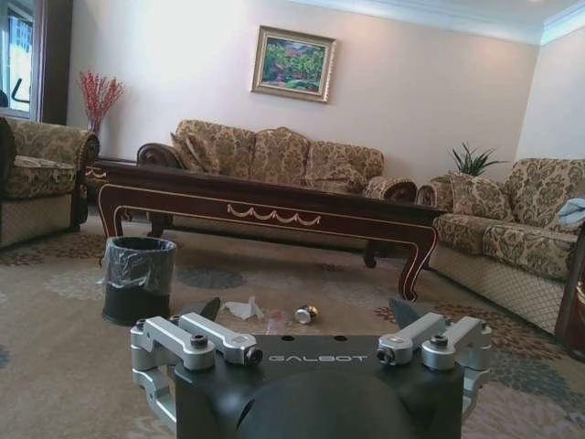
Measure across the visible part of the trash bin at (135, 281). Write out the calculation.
Real size ~ 21.0 cm
Edges: (104, 279), (170, 284)
Size in the image = sqrt((170 - 104)**2 + (284 - 279)**2) = 66 px
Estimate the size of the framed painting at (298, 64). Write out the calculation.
Real size ~ 77.5 cm
Edges: (256, 58), (331, 70)
Size in the image = sqrt((331 - 256)**2 + (70 - 58)**2) = 76 px
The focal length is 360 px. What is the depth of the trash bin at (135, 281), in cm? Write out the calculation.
Depth = focal length * real size / size in the image = 360 * 21.0 / 66 = 114.5 cm
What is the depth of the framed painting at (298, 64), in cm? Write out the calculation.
Depth = focal length * real size / size in the image = 360 * 77.5 / 76 = 367.1 cm
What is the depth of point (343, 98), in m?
3.746
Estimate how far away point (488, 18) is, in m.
3.726
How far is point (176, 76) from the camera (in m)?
3.599
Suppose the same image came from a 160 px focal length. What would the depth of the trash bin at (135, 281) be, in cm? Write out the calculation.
Depth = focal length * real size / size in the image = 160 * 21.0 / 66 = 50.9 cm
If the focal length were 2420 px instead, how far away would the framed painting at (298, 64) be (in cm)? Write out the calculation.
Depth = focal length * real size / size in the image = 2420 * 77.5 / 76 = 2467.8 cm
